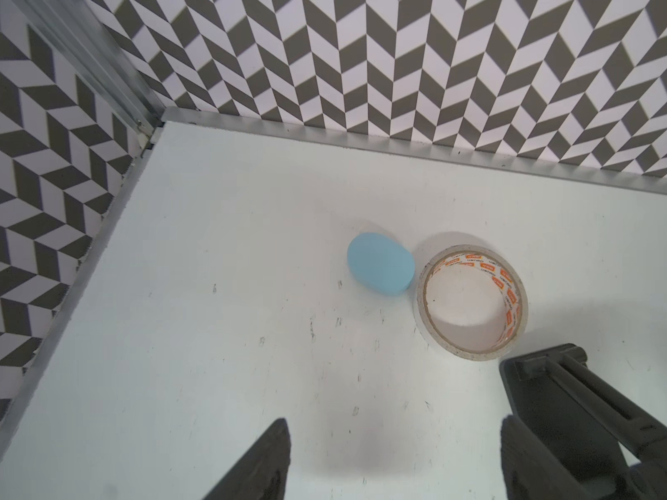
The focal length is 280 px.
Does the tape roll at 515,311 lie farther from the camera than pixel 495,169? True or false?
false
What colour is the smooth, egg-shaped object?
The egg-shaped object is light blue.
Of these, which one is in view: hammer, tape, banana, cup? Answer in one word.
Tape
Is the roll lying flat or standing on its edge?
Lying flat
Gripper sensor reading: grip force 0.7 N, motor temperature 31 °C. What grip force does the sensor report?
The sensor reports a grip force of 0.7 N.
